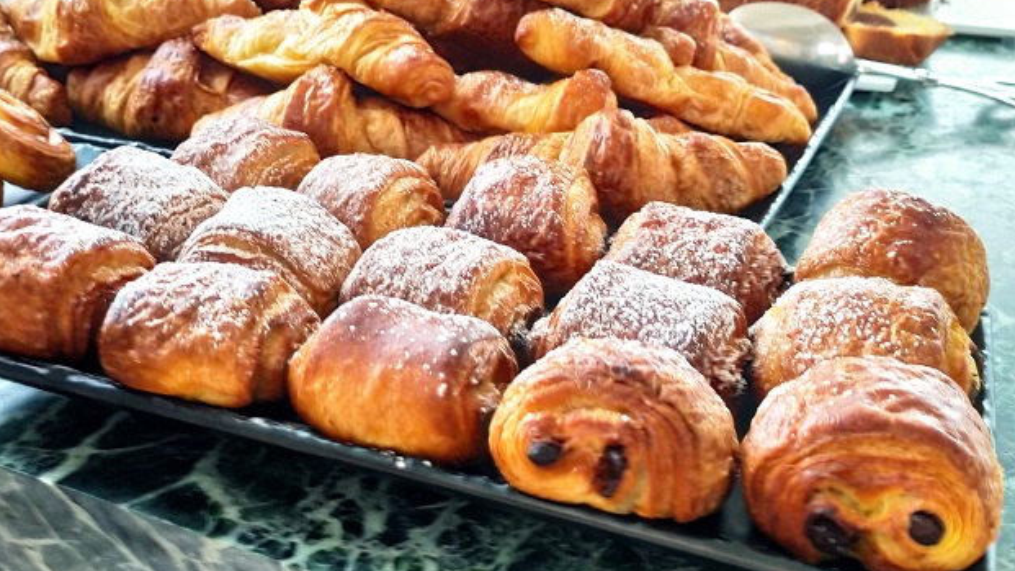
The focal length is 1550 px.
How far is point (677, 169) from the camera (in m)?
0.61
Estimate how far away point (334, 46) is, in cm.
64.4
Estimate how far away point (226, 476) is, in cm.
45.8
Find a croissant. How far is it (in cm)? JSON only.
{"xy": [661, 79], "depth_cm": 65.4}
